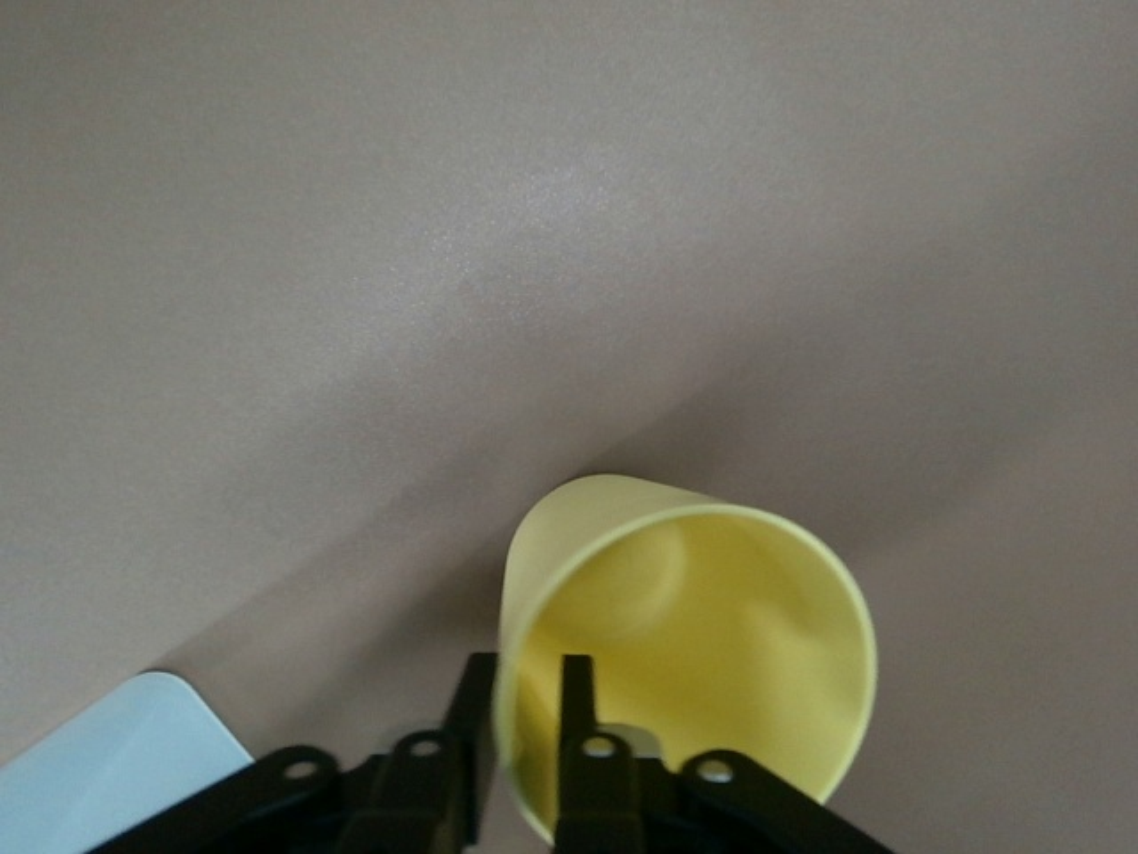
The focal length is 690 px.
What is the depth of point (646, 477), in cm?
22.0
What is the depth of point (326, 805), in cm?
10.8
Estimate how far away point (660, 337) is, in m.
0.21
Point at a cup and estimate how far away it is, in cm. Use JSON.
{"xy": [724, 630], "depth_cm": 18.5}
